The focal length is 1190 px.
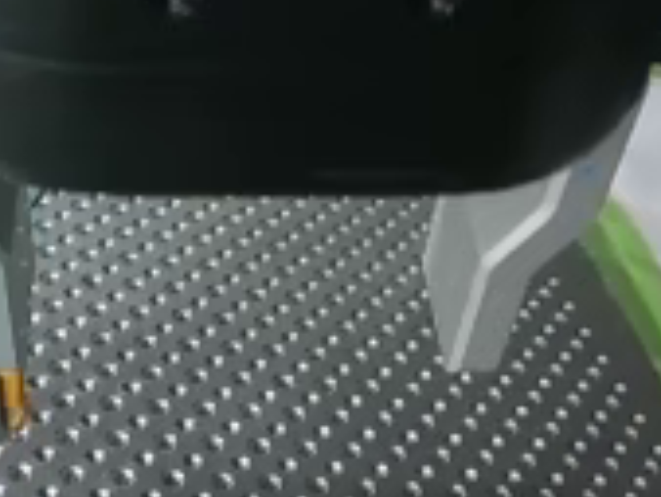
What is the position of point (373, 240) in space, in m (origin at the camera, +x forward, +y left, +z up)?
(0.635, -0.022, 0.004)

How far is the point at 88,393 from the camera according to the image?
0.479 meters

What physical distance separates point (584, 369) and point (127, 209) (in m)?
0.236

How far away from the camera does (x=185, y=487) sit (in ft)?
1.491

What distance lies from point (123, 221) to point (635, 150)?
1.263 ft

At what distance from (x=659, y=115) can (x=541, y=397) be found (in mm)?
374

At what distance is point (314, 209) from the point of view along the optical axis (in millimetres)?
644

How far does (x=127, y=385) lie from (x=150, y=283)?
7.2cm

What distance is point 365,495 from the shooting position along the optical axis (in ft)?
1.581

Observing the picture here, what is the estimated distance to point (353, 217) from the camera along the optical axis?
0.648 m

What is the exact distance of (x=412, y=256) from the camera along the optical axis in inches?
24.96

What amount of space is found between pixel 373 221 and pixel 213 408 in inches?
7.48

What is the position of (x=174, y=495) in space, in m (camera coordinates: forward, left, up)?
(0.449, 0.059, -0.094)

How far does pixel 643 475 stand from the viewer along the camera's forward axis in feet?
1.790

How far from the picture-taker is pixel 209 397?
50.0cm

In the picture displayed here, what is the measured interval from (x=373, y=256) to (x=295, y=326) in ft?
0.276

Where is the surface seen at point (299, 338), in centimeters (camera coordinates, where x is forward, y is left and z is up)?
(55.0, 1.4, -4.1)

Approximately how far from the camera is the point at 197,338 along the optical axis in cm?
52.8
